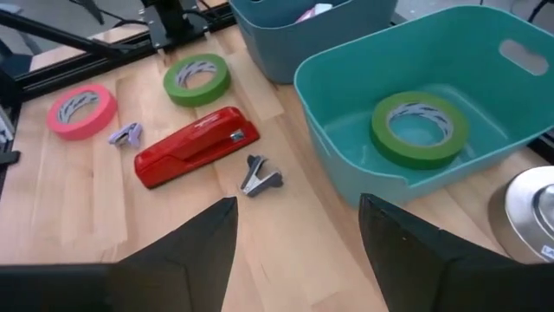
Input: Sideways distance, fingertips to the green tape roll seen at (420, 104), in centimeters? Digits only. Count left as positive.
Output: -19.7
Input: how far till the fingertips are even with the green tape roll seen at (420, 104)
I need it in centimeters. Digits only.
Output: 30.5
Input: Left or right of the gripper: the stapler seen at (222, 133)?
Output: left
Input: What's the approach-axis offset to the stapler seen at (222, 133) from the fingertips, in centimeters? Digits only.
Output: 28.5
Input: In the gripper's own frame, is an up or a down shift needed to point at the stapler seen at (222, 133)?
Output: down
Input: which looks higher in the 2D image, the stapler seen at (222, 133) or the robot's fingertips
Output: the stapler seen at (222, 133)
